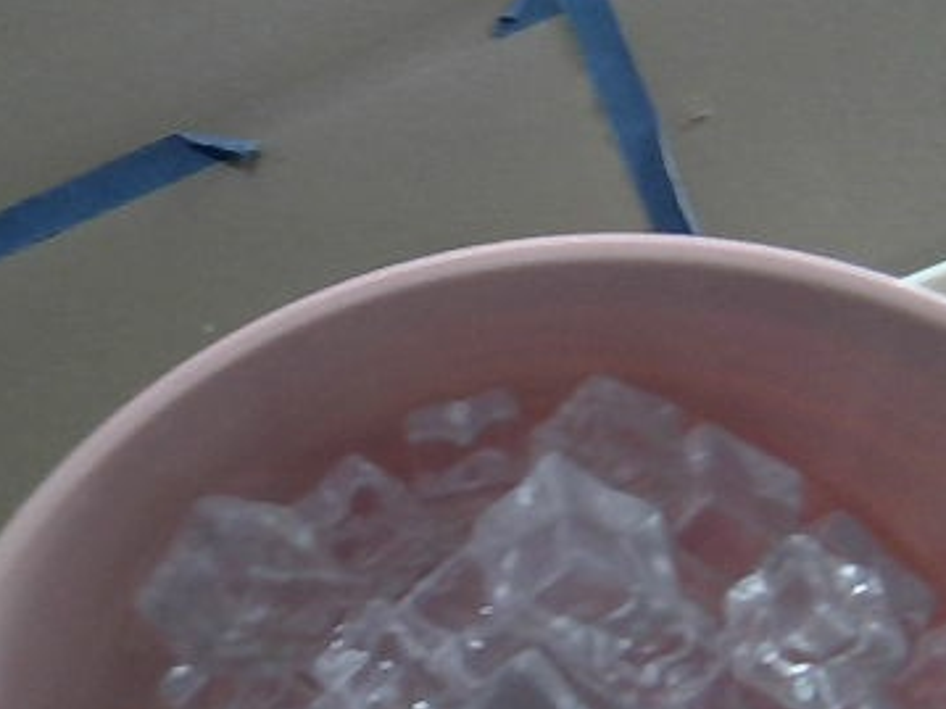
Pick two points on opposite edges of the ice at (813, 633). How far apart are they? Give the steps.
Actual span ≈ 2.5 cm
Edge pixels: (756, 572), (867, 691)
Apparent span = √((867 - 756)² + (691 - 572)²) = 163 px
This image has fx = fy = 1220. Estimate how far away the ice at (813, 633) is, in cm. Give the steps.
Depth = focal length × actual span / apparent span = 1220 × 2.5 / 163 = 18.7 cm
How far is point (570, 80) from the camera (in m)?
0.255
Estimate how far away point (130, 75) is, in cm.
26.9
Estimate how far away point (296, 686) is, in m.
0.205
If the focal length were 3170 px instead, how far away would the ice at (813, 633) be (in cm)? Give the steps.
Depth = focal length × actual span / apparent span = 3170 × 2.5 / 163 = 48.6 cm
